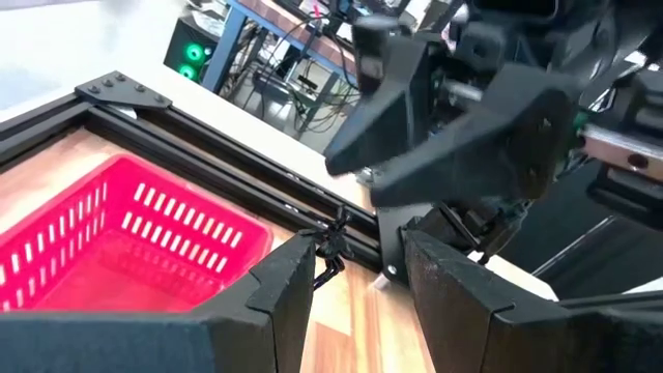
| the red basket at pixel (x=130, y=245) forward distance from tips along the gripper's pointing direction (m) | 0.107 |
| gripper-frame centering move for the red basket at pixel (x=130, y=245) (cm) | left: 15.1; down: 6.0 |
